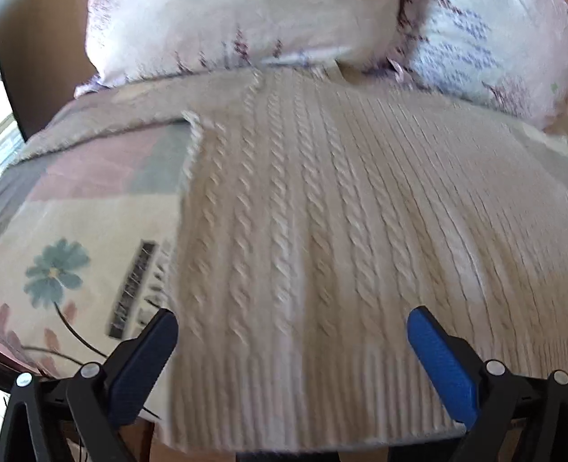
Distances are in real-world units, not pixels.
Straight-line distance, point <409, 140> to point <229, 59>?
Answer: Roughly 28.7 centimeters.
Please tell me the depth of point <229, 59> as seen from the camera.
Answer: Point <229, 59> sits about 35.5 centimeters away.
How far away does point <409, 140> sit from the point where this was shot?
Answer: It's 26.0 centimeters away.
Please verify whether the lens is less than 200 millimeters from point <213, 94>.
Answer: no
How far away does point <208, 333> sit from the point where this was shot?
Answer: Estimated at 12.8 centimeters.
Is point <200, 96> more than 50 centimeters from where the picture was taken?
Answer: no
